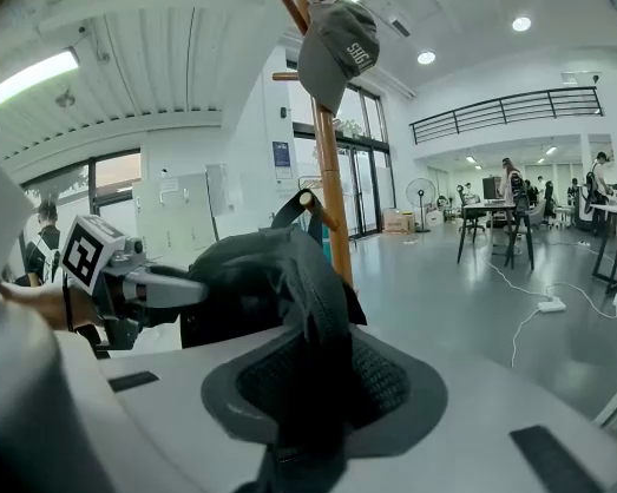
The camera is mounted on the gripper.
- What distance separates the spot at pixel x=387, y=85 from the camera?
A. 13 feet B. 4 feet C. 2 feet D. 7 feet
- A. 13 feet
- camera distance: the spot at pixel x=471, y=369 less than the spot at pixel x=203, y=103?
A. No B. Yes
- B. Yes
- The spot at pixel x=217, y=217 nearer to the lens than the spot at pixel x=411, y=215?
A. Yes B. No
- A. Yes
